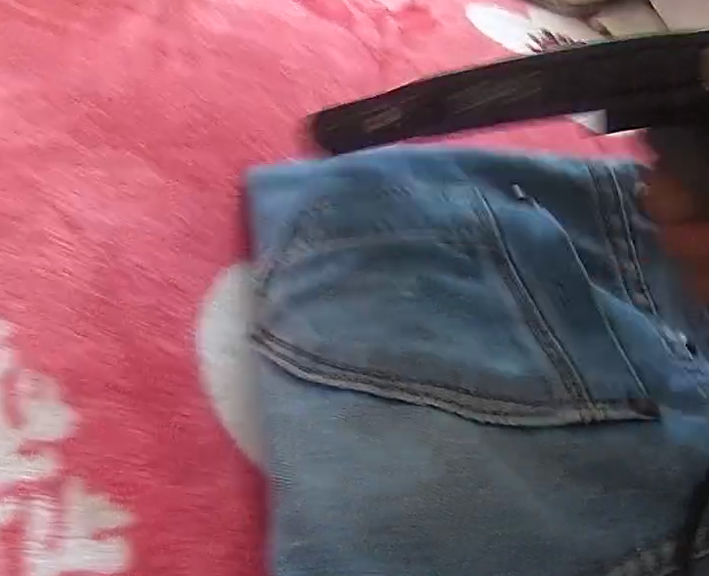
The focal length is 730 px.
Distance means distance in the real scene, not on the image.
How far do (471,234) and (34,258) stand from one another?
156mm

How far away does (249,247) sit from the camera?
0.283m

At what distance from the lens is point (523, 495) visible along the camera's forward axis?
0.612 ft

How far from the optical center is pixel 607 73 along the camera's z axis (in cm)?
17.0

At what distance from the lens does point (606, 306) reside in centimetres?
25.3

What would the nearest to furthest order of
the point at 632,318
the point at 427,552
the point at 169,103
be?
the point at 427,552 < the point at 632,318 < the point at 169,103

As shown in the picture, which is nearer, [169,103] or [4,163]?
[4,163]

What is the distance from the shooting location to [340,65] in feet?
1.373

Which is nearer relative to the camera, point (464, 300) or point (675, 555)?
point (675, 555)

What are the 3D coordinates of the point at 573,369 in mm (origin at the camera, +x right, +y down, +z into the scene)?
(69, 25, 221)

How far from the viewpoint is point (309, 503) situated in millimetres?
180

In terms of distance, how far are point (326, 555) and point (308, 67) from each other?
30.4 cm

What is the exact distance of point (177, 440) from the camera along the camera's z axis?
0.213 metres

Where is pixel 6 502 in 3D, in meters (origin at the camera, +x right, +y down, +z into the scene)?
(-0.099, 0.054, 0.182)

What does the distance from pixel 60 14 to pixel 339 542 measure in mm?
346

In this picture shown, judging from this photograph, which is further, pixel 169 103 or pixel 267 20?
pixel 267 20

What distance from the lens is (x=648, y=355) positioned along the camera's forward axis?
239 millimetres

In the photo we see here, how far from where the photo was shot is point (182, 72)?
1.187 feet

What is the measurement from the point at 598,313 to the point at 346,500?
0.119 meters

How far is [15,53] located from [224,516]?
0.274 m

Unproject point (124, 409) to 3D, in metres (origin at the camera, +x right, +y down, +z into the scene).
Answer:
(-0.071, 0.035, 0.215)

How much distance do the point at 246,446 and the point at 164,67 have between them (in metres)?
0.226

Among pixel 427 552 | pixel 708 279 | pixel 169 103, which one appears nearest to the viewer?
pixel 427 552
